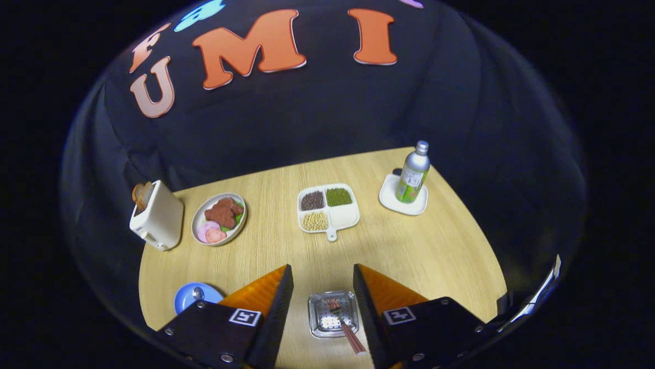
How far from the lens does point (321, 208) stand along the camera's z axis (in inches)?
17.94

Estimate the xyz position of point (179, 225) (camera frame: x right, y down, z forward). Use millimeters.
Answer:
(-489, 147, 438)

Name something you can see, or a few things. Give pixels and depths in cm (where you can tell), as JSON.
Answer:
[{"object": "blue plate", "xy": [187, 298]}, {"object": "wooden table", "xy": [418, 253], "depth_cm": 33.8}, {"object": "square wire cutlery holder", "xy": [330, 318]}, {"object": "green bottle", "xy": [413, 173], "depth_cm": 35.5}, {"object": "white coaster", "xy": [393, 201], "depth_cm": 45.6}, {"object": "white toaster", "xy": [157, 215]}]

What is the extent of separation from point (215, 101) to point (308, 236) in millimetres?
566

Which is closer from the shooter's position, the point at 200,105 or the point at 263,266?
the point at 263,266

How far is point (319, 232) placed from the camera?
1.359 feet

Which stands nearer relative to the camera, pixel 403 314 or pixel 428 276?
pixel 403 314

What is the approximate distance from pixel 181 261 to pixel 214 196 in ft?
0.889

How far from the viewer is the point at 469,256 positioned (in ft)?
0.988

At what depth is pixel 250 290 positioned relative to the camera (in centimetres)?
9.1

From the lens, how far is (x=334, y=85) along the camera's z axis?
482 millimetres

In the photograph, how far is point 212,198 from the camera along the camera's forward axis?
1.661 ft

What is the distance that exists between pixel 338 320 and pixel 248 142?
66.9 cm

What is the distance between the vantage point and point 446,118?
583 millimetres

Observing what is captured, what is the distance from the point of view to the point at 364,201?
0.472 metres

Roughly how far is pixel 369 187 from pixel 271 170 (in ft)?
1.169

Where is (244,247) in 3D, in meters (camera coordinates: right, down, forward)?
(-0.208, 0.180, 0.398)

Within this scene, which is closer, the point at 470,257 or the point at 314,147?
the point at 470,257
